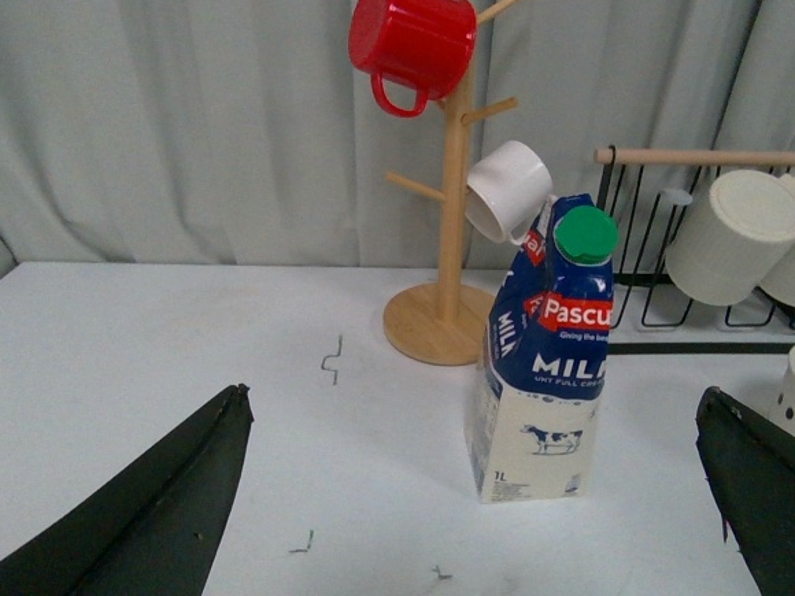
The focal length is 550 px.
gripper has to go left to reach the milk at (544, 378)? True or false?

False.

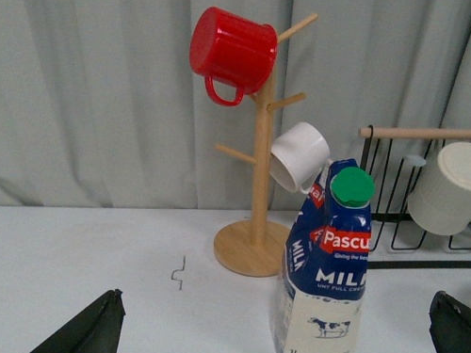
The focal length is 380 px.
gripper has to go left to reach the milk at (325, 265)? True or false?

False.

